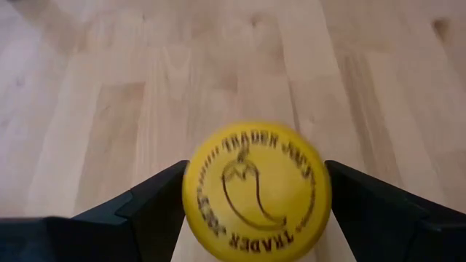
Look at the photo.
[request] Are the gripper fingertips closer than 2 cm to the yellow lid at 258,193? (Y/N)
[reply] N
